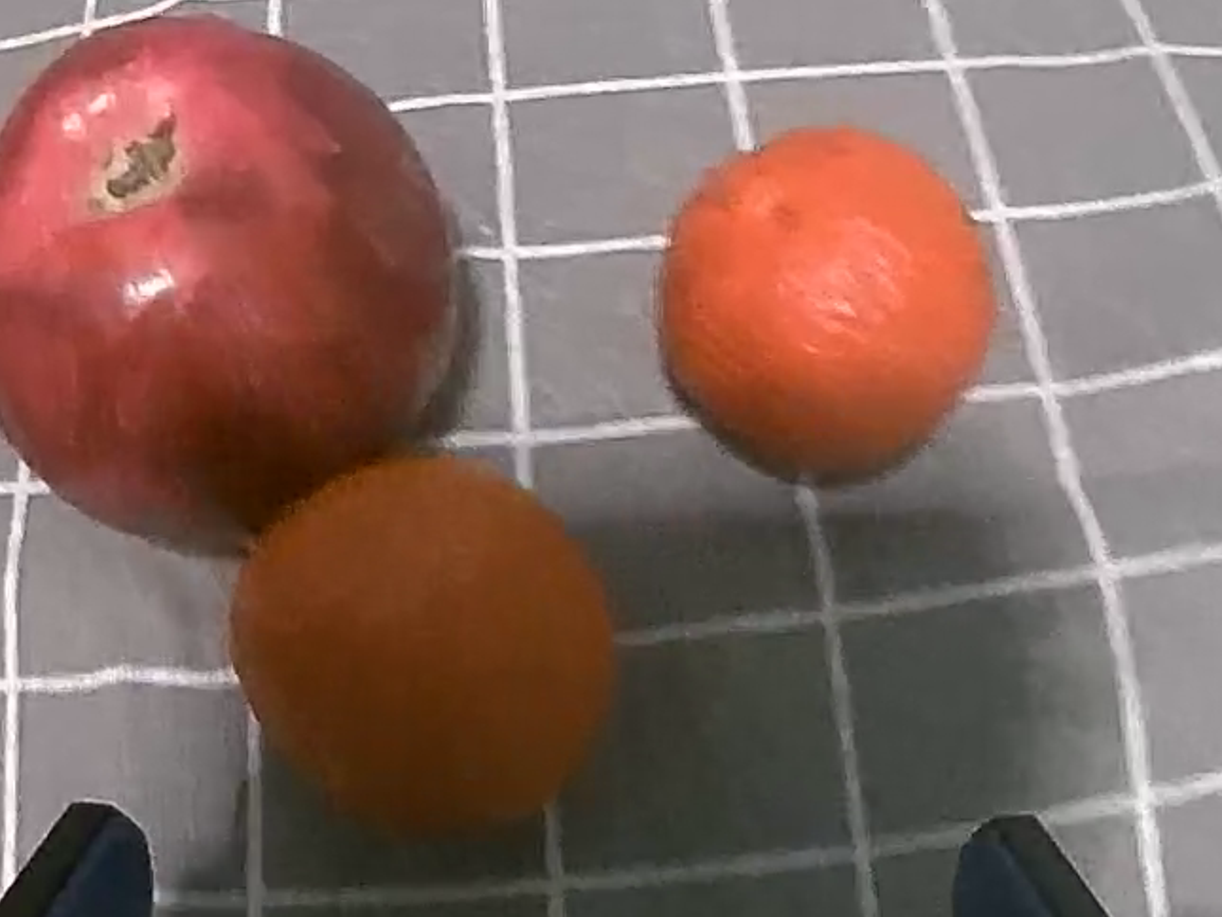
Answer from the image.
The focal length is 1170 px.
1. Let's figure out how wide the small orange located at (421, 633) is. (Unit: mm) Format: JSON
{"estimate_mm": 41}
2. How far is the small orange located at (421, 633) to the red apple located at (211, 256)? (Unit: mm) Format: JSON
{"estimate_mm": 47}
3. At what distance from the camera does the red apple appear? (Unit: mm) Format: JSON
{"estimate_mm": 122}
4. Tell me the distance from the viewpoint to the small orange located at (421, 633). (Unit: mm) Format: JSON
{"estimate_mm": 124}
